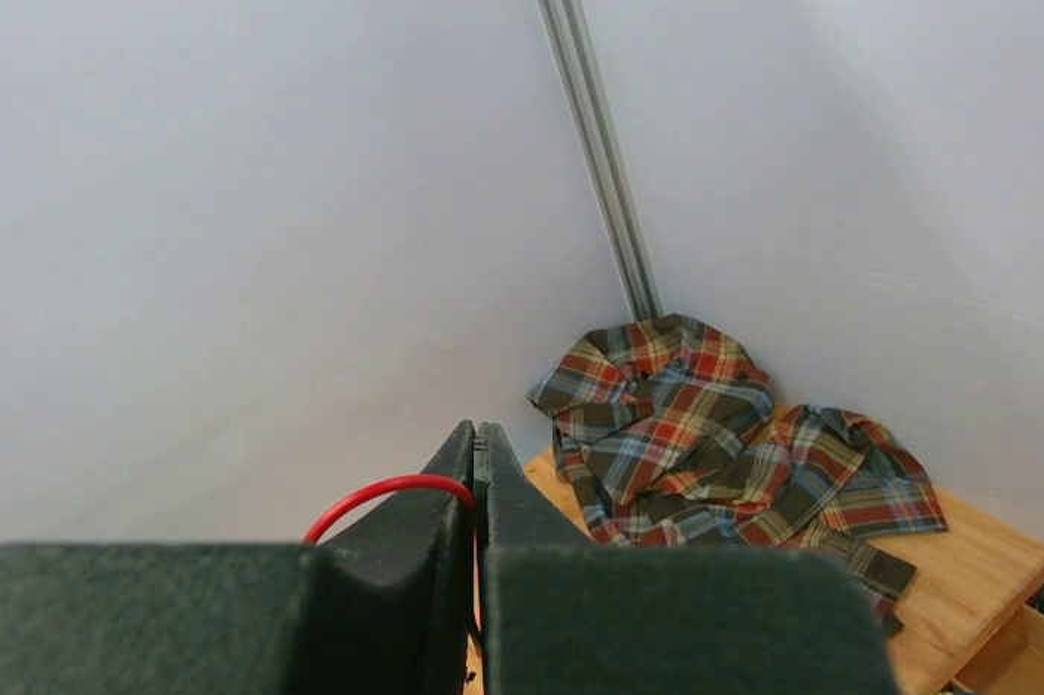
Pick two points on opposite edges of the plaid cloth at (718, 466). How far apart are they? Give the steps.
True size: about 40.1 cm
Opposite edges: (545, 379), (862, 538)
Size in the image = sqrt((862 - 545)^2 + (538 - 379)^2) = 355 px
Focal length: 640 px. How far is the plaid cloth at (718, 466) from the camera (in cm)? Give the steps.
Distance = focal length * true size / size in the image = 640 * 40.1 / 355 = 72.3 cm
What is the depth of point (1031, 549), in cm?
54.7
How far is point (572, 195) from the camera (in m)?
0.77
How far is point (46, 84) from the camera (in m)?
0.50
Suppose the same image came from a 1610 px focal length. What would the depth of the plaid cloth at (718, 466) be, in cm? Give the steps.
Distance = focal length * true size / size in the image = 1610 * 40.1 / 355 = 181.9 cm
